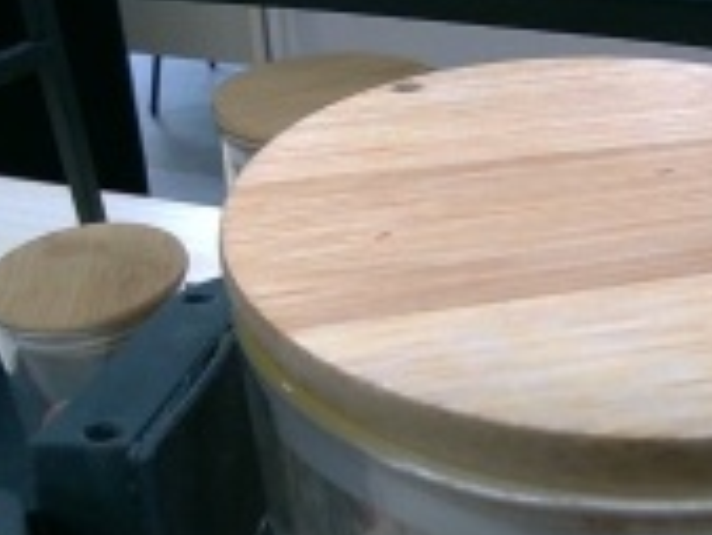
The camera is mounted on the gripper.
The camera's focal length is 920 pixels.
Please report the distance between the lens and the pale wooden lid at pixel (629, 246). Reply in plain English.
In this image, the depth of the pale wooden lid at pixel (629, 246) is roughly 6.5 cm.
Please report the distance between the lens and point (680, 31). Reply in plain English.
In this image, the depth of point (680, 31) is roughly 30.5 cm.
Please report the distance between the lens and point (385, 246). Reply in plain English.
In this image, the depth of point (385, 246) is roughly 6.7 cm.
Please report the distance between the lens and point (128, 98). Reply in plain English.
In this image, the depth of point (128, 98) is roughly 160.8 cm.
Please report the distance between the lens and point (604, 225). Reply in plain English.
In this image, the depth of point (604, 225) is roughly 6.7 cm.
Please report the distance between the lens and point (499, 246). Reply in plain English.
In this image, the depth of point (499, 246) is roughly 6.6 cm.
